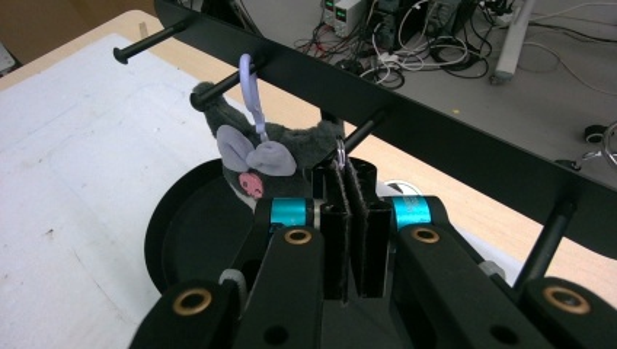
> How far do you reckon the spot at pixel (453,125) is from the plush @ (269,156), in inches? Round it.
About 4in
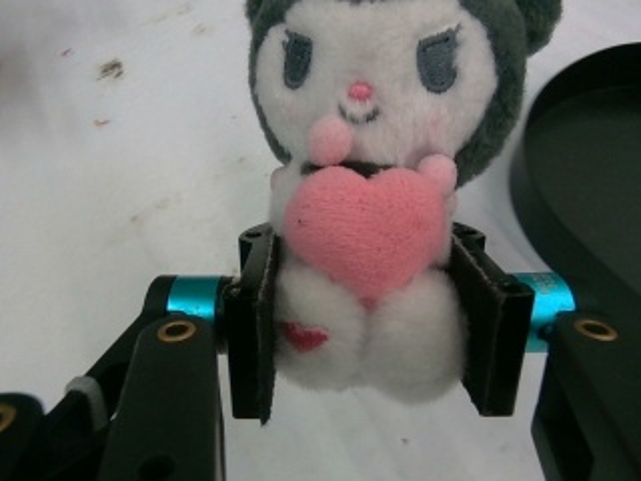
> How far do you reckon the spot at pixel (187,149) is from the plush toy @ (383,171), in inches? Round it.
About 8in
